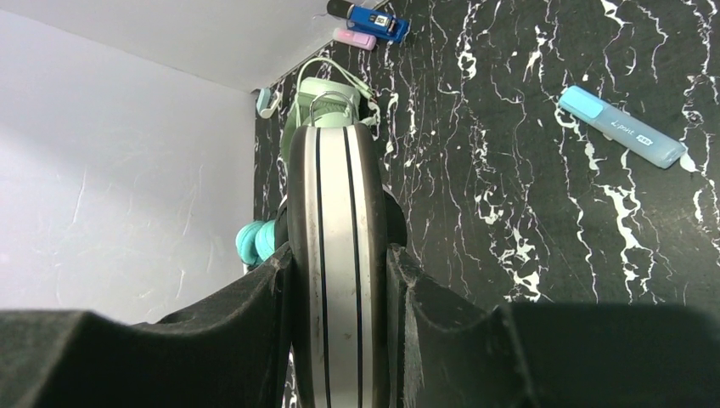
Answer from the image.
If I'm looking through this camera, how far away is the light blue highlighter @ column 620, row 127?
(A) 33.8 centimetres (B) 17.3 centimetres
A
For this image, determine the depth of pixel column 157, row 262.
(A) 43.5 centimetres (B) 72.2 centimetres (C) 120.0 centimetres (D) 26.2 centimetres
B
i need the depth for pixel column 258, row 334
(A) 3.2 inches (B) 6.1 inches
A
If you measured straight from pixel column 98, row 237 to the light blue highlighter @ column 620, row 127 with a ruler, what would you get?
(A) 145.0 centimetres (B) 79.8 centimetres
B
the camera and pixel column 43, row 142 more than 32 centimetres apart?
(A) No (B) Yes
B
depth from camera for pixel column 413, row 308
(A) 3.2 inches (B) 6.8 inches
A
